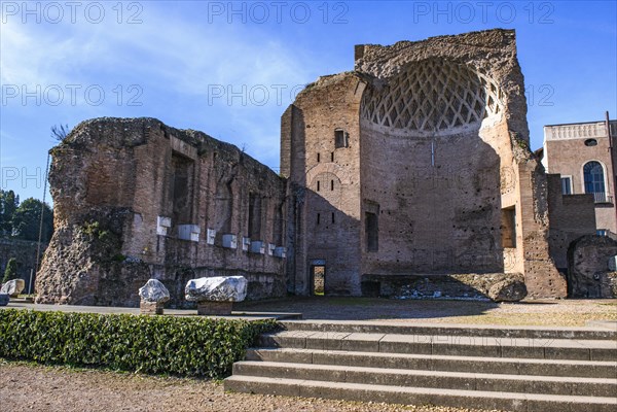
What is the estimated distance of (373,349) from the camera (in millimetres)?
6934

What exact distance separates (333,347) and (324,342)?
0.15m

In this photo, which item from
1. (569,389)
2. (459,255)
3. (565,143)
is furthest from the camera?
(565,143)

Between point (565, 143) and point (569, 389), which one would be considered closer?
point (569, 389)

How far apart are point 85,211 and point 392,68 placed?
20.4 metres

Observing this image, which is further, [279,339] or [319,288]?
[319,288]

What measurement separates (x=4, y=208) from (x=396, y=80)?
4879cm

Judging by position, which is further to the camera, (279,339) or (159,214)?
(159,214)

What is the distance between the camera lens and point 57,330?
7.90 m

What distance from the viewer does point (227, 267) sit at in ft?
60.3

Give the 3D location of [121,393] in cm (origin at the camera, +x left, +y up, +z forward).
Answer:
(242, -243, 638)

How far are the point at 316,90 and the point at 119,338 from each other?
23.0 meters

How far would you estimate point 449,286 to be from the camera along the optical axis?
24.5 metres

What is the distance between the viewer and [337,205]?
26.9 meters

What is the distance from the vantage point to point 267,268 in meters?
22.3

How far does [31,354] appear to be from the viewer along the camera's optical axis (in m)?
8.05

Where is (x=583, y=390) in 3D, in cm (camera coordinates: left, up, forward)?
(-312, -210, 559)

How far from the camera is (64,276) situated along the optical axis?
12359mm

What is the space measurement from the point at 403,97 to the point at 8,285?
22.8 metres

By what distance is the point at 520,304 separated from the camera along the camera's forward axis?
19.0 m

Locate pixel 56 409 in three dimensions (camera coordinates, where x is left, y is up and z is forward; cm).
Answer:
(295, -238, 577)

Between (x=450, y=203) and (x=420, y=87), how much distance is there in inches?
285

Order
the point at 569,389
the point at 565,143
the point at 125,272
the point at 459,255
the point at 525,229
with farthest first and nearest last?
the point at 565,143, the point at 459,255, the point at 525,229, the point at 125,272, the point at 569,389
